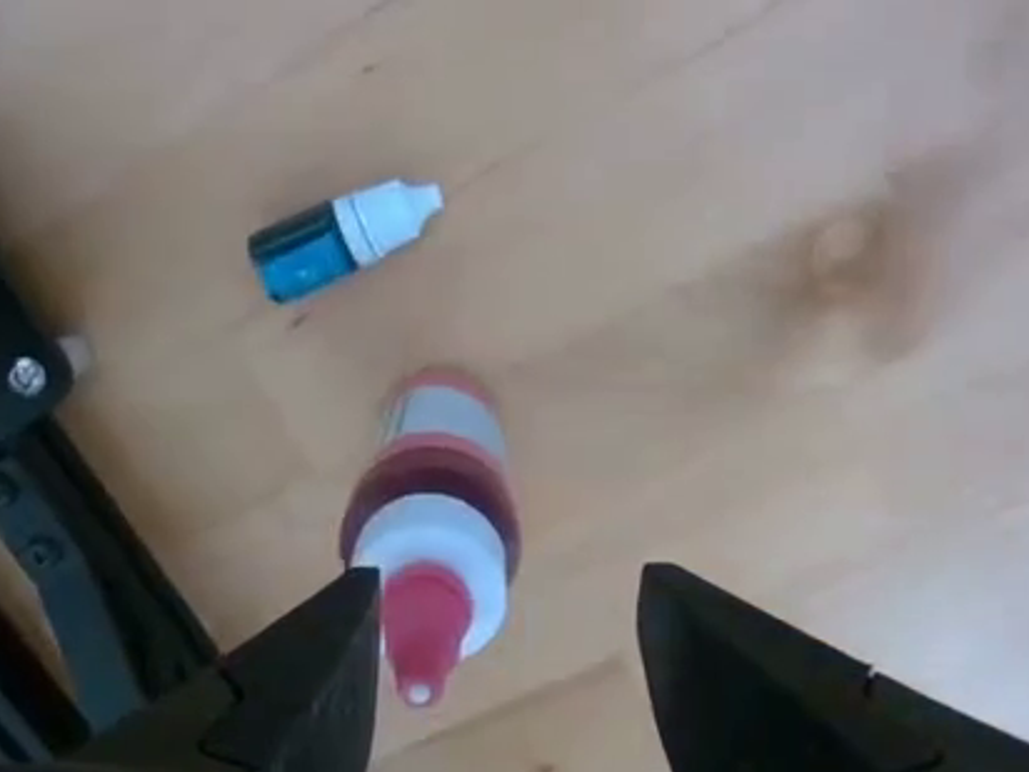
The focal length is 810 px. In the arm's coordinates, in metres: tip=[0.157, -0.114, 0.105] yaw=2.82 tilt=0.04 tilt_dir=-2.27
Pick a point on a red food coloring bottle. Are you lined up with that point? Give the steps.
Red food coloring bottle: pixel (435, 510)
Where the gripper would land: (465, 492)
Error right in the image ≈ -0.005 m
Error up in the image ≈ -0.002 m
Image right, in the arm's axes = (cos(yaw), sin(yaw)) = (cos(2.82), sin(2.82)) = (-0.949, 0.316)
Image up, in the arm's axes = (-sin(yaw), cos(yaw)) = (-0.316, -0.949)
Move = error right * image right + error up * image up = -0.005 * (-0.949, 0.316) + (-0.002) * (-0.316, -0.949) = (0.005, 0.000) m
Goal = tip + move = (0.157, -0.114) + (0.005, 0.000) = (0.162, -0.114) m
Distance to move = sqrt(0.005^2 + 0.000^2) = 0.005 m
Lined up (within 0.02 m)? 0.005 < 0.02, so yes
